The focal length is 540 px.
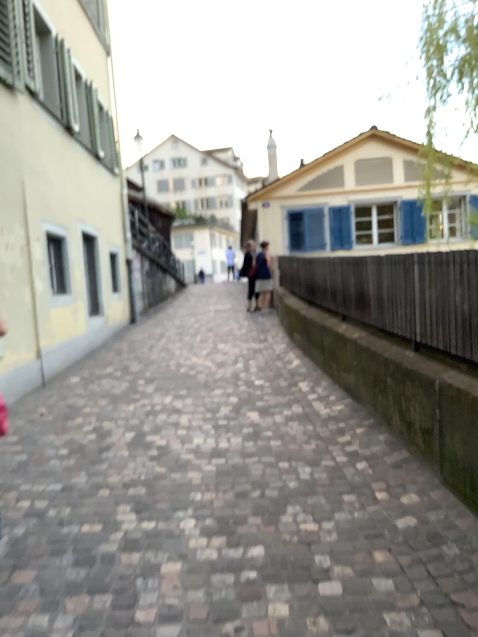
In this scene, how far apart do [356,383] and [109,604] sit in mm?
3077

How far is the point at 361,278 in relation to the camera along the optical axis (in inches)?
186

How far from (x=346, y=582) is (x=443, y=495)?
93 centimetres

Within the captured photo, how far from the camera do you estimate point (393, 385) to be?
3.79 metres

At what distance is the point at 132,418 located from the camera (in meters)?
4.49

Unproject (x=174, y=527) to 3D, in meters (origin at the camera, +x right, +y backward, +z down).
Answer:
(-0.32, -2.73, 1.09)

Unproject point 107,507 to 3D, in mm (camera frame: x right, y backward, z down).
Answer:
(-719, -2965, 1078)

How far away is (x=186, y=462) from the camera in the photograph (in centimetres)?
353

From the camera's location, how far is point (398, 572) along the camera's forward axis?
2.32m

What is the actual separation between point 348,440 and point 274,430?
584mm

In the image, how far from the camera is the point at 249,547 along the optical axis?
253cm

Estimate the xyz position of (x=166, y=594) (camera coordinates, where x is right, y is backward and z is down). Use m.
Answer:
(-0.29, -2.21, 1.16)

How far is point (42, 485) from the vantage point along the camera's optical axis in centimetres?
325

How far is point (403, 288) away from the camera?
3740mm

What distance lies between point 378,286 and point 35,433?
9.53 ft

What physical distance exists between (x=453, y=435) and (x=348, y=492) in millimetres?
660

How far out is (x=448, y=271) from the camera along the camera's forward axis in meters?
3.06

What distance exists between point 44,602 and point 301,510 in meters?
1.32
